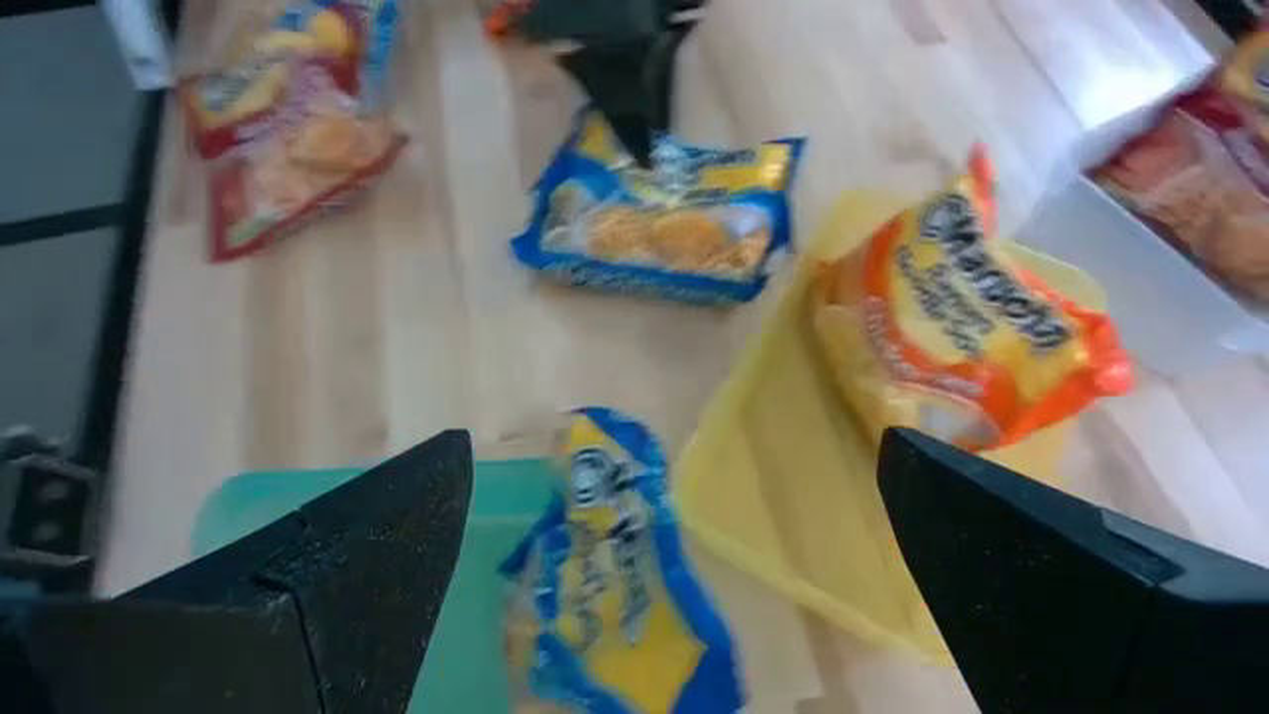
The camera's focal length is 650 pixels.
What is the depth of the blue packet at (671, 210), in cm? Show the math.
True span ≈ 14.0 cm
Edge pixels: (533, 190), (790, 227)
Apparent span = √((790 - 533)² + (227 - 190)²) = 260 px
Depth = focal length × true span / apparent span = 650 × 14.0 / 260 = 35.0 cm
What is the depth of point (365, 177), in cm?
37.6
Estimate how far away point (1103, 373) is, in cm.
23.2
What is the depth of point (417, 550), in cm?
8.5
